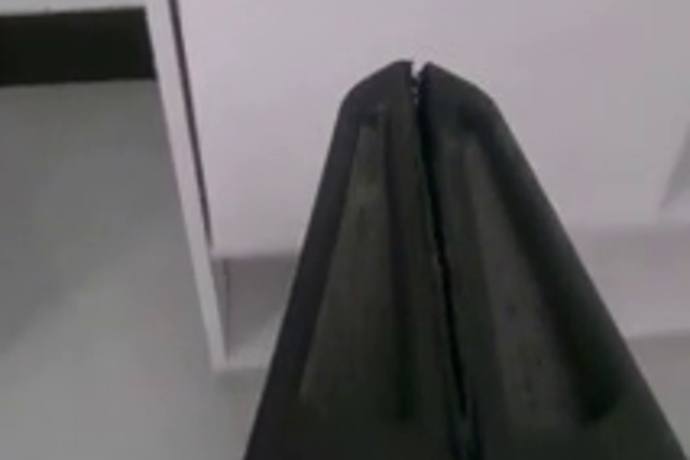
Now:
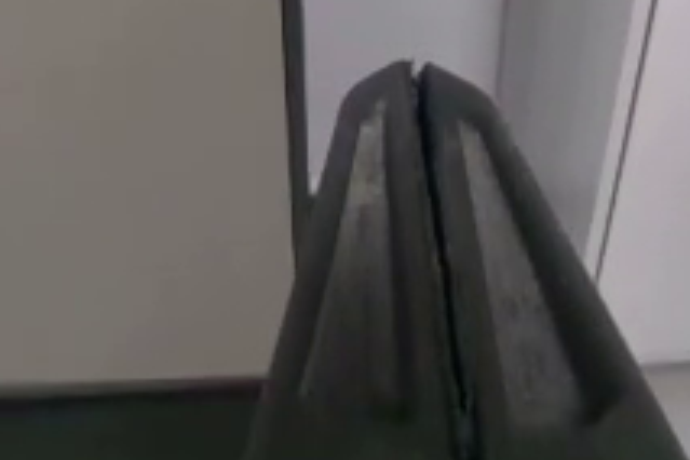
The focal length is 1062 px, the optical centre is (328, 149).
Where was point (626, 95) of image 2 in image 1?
out of view
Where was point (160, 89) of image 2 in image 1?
out of view
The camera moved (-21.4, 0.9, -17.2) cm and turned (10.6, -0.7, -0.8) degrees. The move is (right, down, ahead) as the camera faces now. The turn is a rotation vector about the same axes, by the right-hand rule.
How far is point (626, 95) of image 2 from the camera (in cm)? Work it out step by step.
Match in image 1: out of view, so can't triangulate
Depth by eye ≈ 54.8 cm
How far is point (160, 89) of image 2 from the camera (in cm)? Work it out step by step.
Match in image 1: out of view, so can't triangulate
Depth by eye ≈ 52.0 cm
